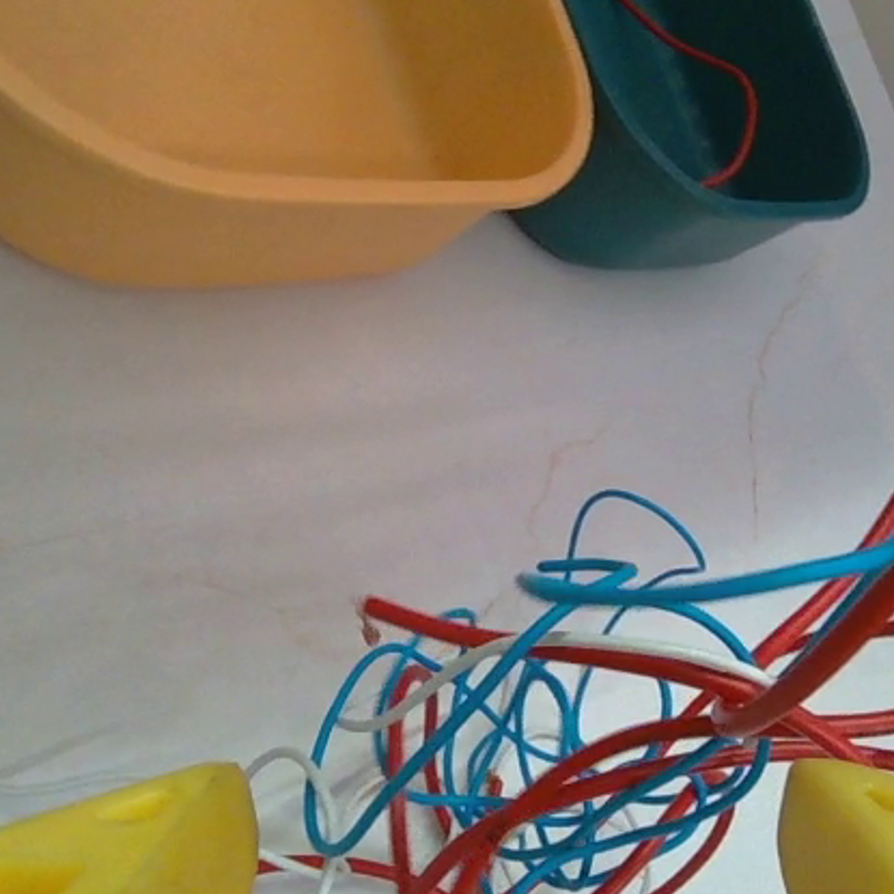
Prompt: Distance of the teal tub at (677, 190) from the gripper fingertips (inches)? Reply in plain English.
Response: That's about 8.1 inches.

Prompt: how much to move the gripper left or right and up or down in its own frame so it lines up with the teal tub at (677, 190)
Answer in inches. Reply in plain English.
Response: Go 1.9 inches right and 1.7 inches up.

